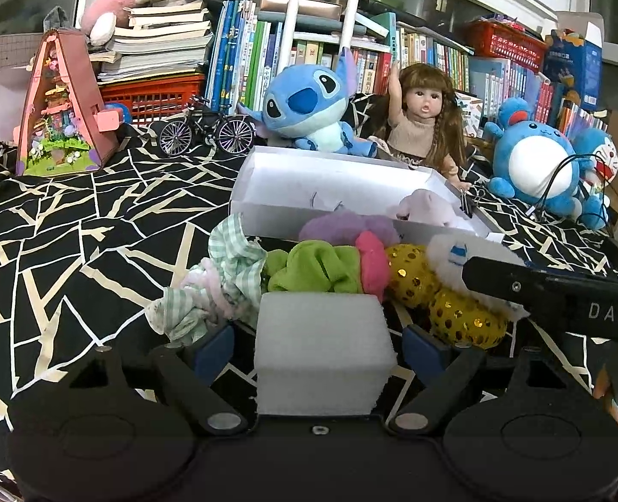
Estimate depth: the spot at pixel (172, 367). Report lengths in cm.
Around 7.8 centimeters.
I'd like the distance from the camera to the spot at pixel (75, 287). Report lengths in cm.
Close to 20.4 centimeters.
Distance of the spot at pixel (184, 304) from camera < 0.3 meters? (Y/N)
Y
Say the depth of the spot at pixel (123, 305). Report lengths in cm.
Depth: 19.9 centimeters.
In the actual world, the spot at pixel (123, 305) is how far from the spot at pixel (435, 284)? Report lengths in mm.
Somewhere around 225 millimeters.
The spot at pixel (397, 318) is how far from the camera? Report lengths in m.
Looks like 0.229 meters.
